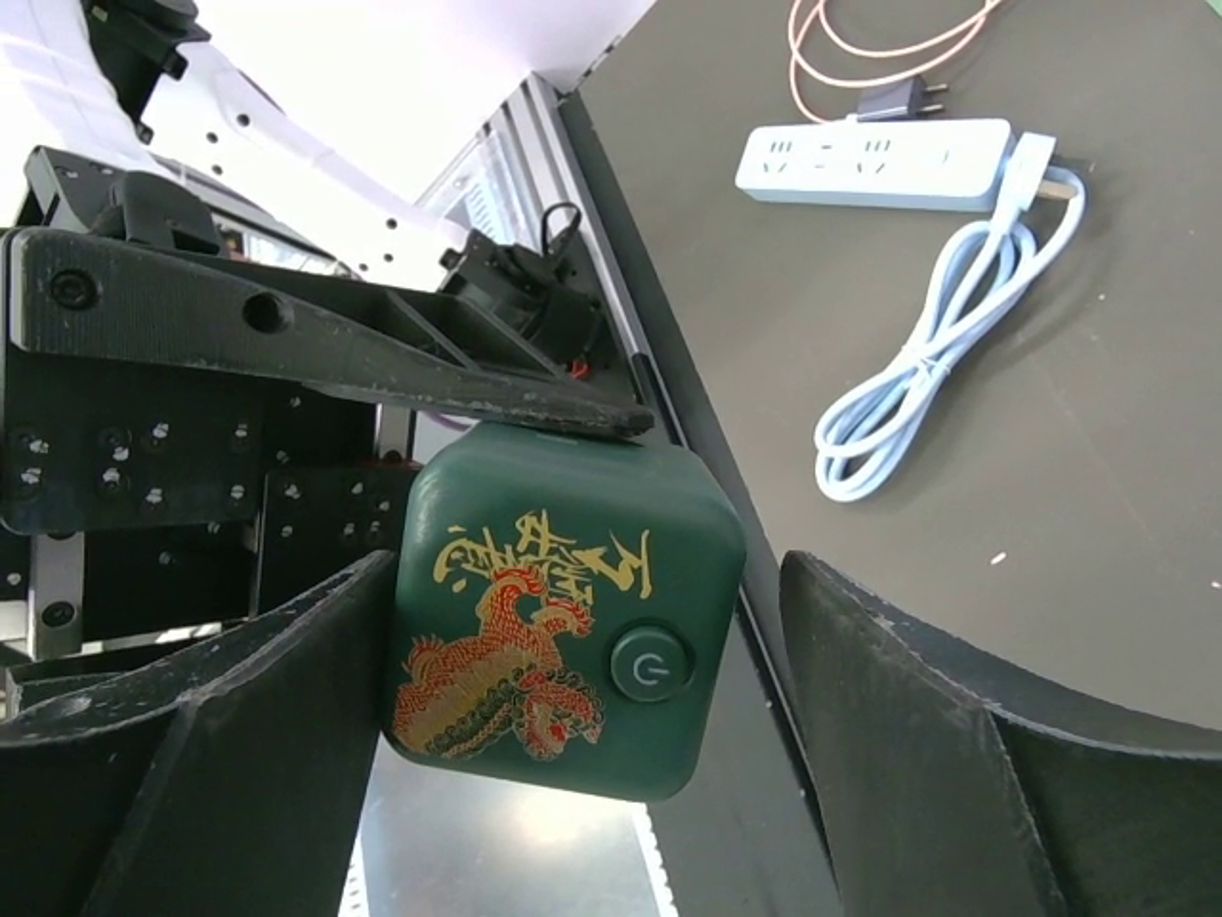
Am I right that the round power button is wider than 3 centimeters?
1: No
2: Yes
1
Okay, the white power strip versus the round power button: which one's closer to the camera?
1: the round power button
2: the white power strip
1
